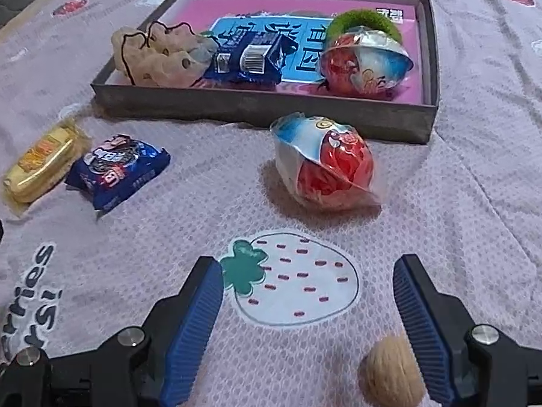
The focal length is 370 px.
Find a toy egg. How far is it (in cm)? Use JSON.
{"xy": [362, 63], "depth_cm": 26.2}
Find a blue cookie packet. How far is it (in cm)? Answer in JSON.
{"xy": [111, 172], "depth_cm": 22.7}
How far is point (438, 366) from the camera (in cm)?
7.2
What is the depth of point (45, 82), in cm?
35.0
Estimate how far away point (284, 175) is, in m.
0.215
